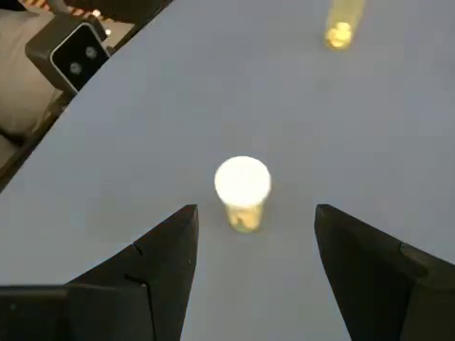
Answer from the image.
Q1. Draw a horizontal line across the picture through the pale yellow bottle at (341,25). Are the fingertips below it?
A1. Yes.

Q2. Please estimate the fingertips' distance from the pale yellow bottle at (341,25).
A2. The gap between the jaw tips and the pale yellow bottle at (341,25) is about 8.0 in.

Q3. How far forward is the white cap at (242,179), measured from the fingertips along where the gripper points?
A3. The fingertips would draw level with the white cap at (242,179) after a forward move of 1.7 in.

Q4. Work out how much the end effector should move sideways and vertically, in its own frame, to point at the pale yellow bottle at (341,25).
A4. Aligning the claw with the pale yellow bottle at (341,25) in gripper coordinates takes 2.9 in to the right and 3.0 in up.

